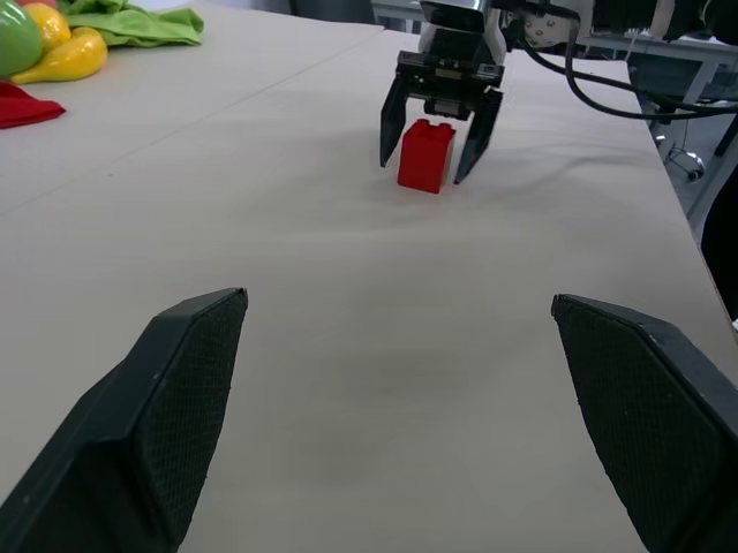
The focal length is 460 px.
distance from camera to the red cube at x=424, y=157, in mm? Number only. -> 310
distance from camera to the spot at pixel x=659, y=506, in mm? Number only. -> 65
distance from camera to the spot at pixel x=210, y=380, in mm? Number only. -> 78
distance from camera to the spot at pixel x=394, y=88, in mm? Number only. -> 327
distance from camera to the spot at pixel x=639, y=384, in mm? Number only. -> 71
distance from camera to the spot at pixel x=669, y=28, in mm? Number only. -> 314
